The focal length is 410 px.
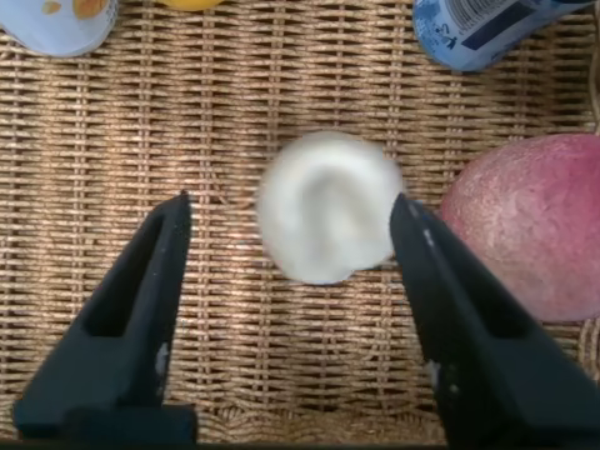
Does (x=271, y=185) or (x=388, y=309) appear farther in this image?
(x=388, y=309)

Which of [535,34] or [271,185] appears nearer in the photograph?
[271,185]

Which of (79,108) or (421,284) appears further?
(79,108)

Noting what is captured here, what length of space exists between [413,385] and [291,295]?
7.2 cm

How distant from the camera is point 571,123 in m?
0.20

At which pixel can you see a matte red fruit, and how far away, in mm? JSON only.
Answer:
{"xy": [556, 225], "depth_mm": 135}

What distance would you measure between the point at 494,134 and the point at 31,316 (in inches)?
9.07

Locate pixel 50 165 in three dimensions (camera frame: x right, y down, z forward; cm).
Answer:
(-11.2, -2.7, 17.2)

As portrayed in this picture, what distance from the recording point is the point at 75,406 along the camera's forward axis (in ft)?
0.22

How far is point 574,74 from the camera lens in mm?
203

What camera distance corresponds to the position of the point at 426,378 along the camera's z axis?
7.81 inches

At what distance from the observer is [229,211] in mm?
184

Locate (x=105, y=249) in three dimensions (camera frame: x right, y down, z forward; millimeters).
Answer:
(-88, 11, 177)

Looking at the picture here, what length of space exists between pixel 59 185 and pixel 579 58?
248 mm

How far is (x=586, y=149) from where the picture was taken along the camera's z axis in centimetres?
13.9

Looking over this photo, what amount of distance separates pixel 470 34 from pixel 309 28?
0.07 metres

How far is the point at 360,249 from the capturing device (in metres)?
0.16

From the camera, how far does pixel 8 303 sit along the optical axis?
0.17m
